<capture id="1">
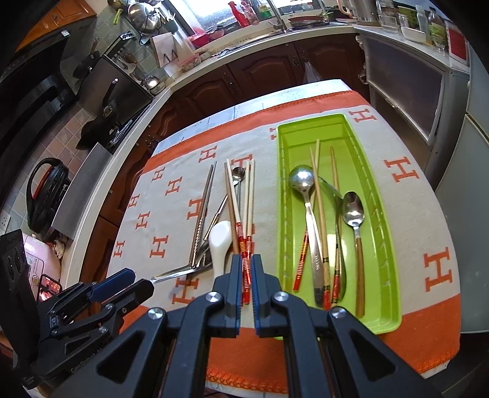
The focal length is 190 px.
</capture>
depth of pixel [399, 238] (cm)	16
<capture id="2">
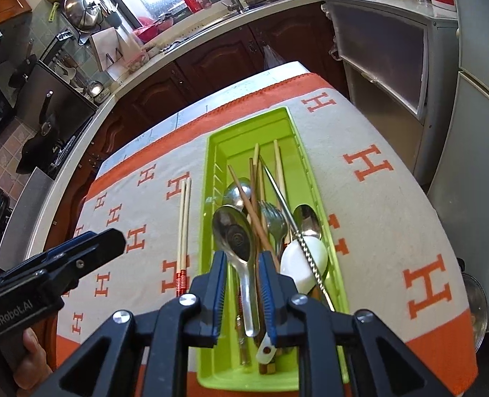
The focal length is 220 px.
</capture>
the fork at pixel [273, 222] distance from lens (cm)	21
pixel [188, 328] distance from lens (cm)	7
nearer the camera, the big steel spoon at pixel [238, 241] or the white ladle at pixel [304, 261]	white ladle
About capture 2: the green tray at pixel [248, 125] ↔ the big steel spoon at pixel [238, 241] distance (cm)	16
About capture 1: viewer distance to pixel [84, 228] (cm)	38
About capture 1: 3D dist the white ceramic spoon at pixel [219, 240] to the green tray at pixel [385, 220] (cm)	20
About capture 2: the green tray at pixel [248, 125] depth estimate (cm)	29
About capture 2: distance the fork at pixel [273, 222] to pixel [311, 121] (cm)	17
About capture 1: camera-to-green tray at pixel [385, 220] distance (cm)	14
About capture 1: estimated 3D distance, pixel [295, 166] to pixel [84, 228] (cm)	56
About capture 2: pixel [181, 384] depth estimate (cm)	4
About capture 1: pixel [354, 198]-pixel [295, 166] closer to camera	pixel [354, 198]
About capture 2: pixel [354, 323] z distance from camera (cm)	7
